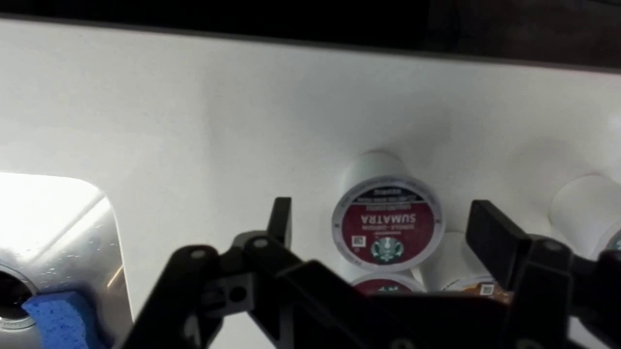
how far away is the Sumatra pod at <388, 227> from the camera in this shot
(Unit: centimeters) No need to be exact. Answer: Around 16 cm.
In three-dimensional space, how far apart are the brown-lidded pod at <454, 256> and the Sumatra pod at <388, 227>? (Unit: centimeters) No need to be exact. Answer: Around 6 cm.
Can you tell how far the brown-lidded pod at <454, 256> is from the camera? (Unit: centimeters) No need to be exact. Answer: Around 19 cm.
